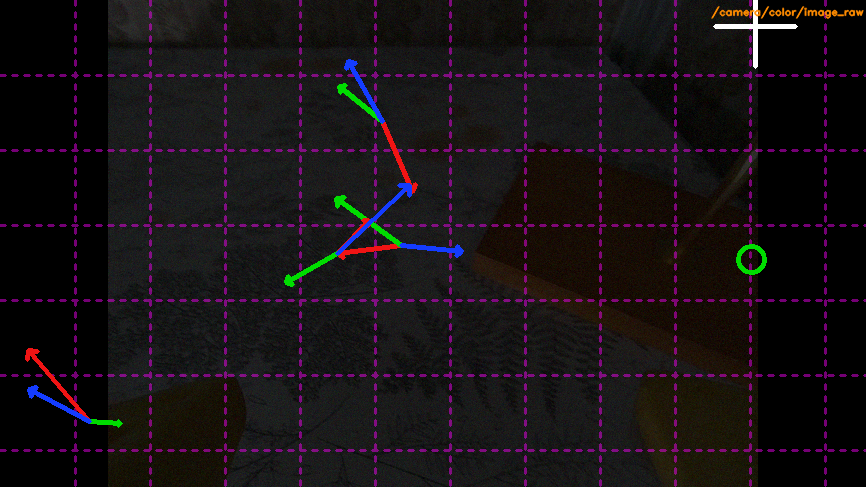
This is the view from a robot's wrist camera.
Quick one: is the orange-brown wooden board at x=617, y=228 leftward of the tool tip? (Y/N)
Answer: N
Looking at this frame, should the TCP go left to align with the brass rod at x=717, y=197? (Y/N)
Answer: N
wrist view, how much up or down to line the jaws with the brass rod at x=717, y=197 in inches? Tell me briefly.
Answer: Looks like 0.3 inches up.
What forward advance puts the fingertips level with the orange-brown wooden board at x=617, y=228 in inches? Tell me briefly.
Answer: Something like 6.1 inches.
